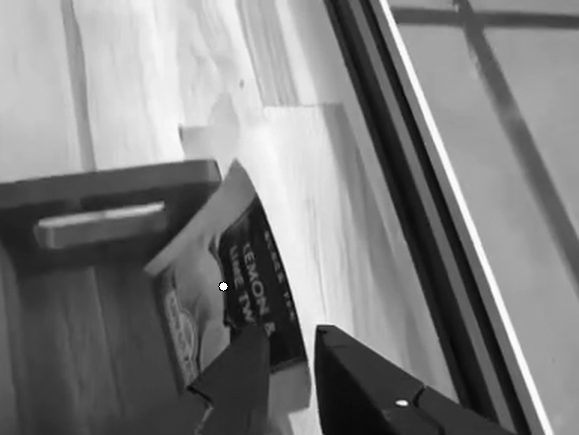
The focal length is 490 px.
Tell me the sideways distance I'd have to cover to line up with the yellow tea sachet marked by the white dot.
0.7 inches left
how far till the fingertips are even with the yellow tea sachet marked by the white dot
1.2 inches
